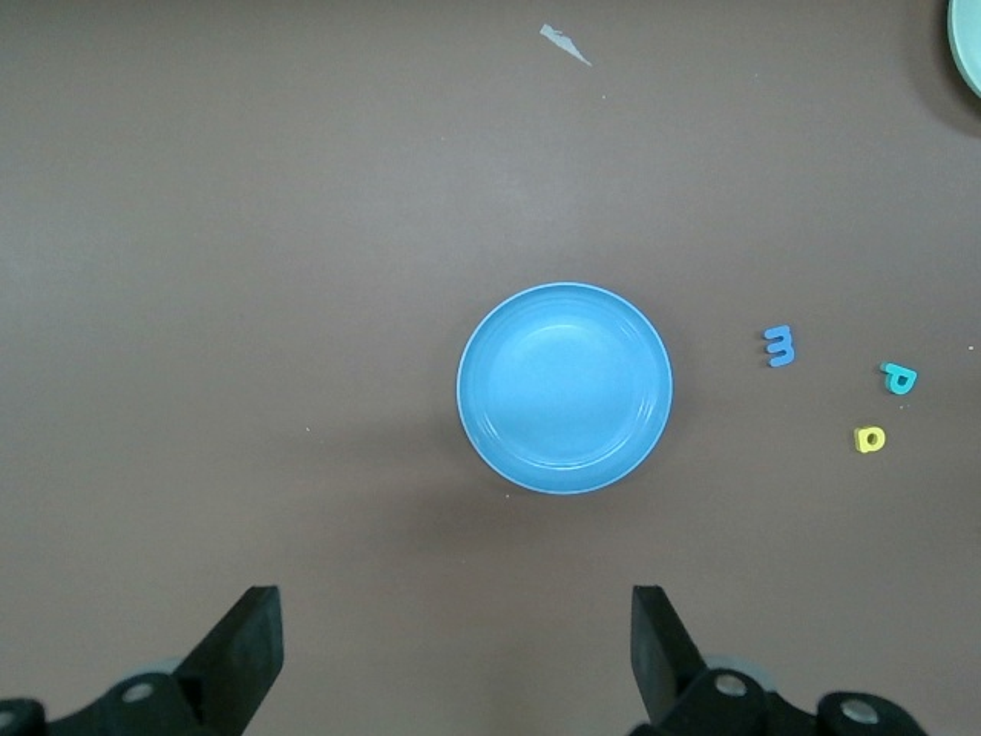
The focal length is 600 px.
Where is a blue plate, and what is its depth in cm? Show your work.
Pixel: (563, 379)
Opposite edges: (457, 387), (672, 387)
Size in the image = 672 - 457 = 215 px
True size ≈ 19.7 cm
Depth = focal length * true size / size in the image = 600 * 19.7 / 215 = 55.0 cm
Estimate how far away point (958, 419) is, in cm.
56.9
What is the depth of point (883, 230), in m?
0.547
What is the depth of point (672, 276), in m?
0.554
